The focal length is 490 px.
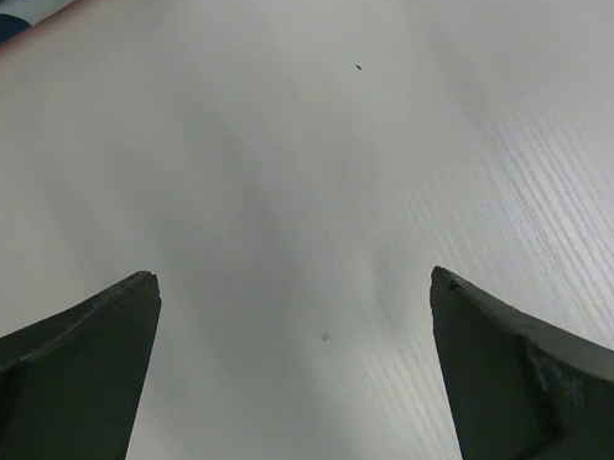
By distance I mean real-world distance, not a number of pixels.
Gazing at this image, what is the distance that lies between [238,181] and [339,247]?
6.2cm

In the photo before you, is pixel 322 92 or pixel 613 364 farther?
pixel 322 92

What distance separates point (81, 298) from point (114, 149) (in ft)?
0.264

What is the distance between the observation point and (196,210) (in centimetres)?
24.7

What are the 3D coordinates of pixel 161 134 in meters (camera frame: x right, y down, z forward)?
(-0.076, -0.050, 0.248)

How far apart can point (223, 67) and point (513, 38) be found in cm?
14.7

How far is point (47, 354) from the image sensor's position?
3.24 inches

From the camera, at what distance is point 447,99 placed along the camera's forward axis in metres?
0.243

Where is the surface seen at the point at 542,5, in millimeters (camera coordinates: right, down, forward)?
(118, -113, 242)

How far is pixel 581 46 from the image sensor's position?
0.241 m

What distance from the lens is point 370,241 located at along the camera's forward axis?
0.243m

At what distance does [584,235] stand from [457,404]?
0.511ft

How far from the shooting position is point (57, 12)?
0.823 ft

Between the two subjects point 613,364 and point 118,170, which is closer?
point 613,364

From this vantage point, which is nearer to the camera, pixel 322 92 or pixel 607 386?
pixel 607 386

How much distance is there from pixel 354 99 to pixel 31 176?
0.575 feet

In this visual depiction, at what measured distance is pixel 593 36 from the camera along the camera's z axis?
241mm

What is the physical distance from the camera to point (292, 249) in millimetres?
245

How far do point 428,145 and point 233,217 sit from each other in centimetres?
10.5

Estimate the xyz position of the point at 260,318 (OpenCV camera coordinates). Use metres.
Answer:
(-0.024, 0.045, 0.245)

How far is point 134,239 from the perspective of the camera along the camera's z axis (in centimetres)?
24.8
